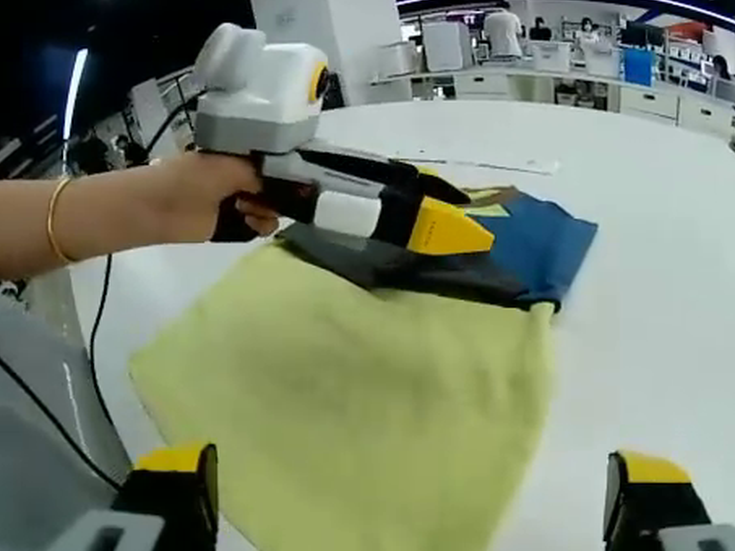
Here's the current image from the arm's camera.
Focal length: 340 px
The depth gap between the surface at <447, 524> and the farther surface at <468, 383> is sixty-eight millimetres.
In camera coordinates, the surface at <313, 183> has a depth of one hundred eighty-three millimetres.
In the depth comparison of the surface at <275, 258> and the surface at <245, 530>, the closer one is the surface at <245, 530>.
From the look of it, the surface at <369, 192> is one hundred eighty-six millimetres from the camera.
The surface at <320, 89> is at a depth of one hundred eighty-seven millimetres.
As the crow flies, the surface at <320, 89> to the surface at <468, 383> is two hundred eight millimetres.
